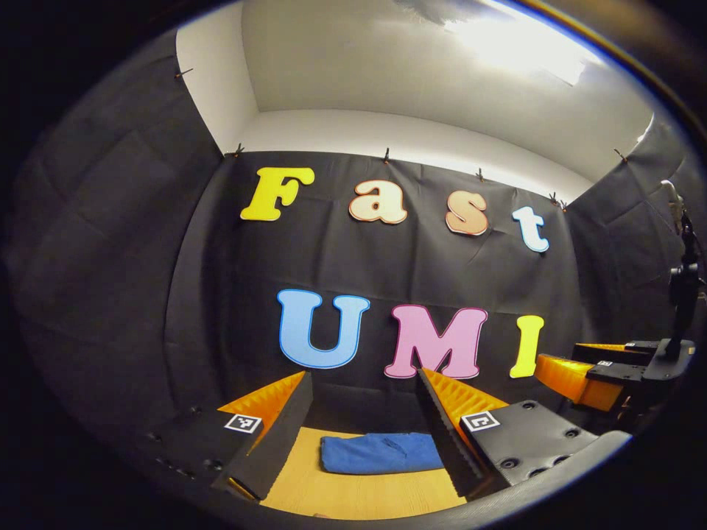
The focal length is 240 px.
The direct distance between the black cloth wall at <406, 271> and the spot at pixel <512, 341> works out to 54.0 centimetres.
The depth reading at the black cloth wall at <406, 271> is 84.1 centimetres.
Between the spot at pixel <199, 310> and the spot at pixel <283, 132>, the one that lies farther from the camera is the spot at pixel <283, 132>.
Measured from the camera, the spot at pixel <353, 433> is 69.0 centimetres away.
